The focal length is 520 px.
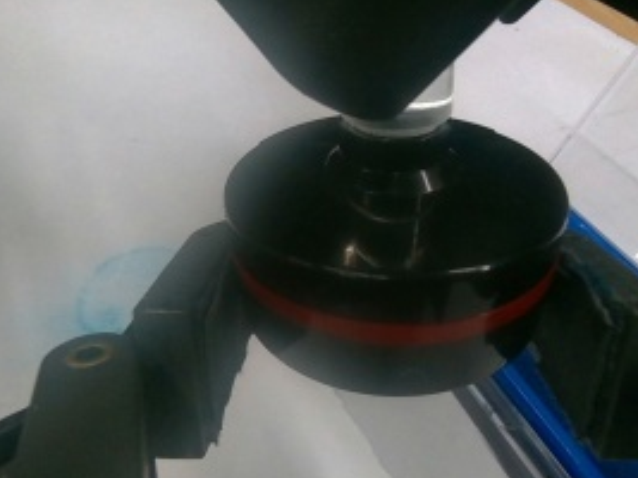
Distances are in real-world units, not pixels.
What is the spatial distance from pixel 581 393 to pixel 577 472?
3.19 inches

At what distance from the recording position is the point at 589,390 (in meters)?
0.075

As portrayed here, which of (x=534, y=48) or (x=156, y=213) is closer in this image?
(x=156, y=213)

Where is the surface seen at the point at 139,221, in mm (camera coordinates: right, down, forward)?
(-72, -7, 212)

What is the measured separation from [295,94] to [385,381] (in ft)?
0.774

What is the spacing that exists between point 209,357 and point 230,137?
19.7cm

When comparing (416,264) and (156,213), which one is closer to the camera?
(416,264)

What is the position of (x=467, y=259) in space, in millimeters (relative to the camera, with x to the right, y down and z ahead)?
(19, 3, 65)

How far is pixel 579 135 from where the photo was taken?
0.287 meters

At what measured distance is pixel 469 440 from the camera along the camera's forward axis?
15.8 centimetres

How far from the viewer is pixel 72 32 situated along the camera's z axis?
311 millimetres

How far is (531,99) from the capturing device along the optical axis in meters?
0.311

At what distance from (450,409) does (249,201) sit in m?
0.119

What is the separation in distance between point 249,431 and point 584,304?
0.110 m

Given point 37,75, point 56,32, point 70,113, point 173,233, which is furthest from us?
point 56,32

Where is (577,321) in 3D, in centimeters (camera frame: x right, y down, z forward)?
(4.0, 1.3, 7.8)

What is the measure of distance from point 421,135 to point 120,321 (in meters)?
0.141

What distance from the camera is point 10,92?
26.4cm

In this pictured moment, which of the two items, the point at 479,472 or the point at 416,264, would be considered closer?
the point at 416,264

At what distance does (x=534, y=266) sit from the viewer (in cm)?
6.9

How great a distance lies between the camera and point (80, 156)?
0.236 m

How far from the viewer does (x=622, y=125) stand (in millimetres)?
301

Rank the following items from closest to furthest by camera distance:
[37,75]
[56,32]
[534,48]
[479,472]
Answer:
1. [479,472]
2. [37,75]
3. [56,32]
4. [534,48]
